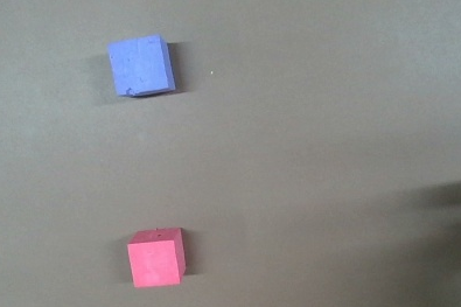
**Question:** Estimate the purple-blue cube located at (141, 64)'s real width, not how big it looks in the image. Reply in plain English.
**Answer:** The physical width of the purple-blue cube located at (141, 64) comes out to 65 mm.

